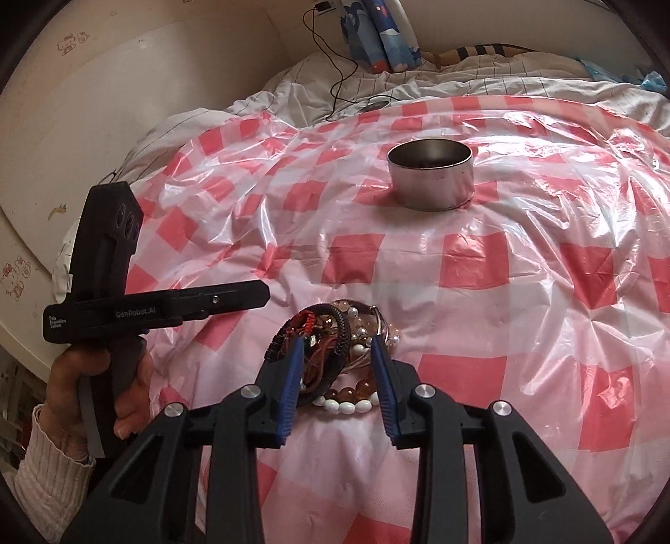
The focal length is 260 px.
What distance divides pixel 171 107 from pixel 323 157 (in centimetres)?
65.2

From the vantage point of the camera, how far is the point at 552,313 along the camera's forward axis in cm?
11.9

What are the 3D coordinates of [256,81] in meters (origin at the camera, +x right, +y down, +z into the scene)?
(-0.331, -0.825, 0.792)

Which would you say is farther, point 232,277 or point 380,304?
point 232,277

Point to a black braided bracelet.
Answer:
(341, 331)

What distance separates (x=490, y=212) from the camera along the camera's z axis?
205mm

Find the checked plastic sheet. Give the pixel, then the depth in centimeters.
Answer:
(545, 293), 13.0 centimeters

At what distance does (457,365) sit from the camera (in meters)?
0.138

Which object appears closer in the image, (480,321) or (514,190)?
(480,321)

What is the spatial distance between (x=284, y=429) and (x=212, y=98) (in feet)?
3.374

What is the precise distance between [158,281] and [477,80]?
87.0 cm

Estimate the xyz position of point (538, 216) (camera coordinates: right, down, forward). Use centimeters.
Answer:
(17.9, -5.7, 17.1)

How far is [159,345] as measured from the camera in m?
0.254

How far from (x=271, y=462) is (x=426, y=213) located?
0.840 feet

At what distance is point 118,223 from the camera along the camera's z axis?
132mm

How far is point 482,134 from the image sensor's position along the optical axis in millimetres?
307

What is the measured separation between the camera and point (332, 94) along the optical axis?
0.684 m

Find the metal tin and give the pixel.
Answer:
(431,174)

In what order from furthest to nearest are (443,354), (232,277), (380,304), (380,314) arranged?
(232,277), (380,304), (380,314), (443,354)

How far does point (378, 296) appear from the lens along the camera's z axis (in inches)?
7.99
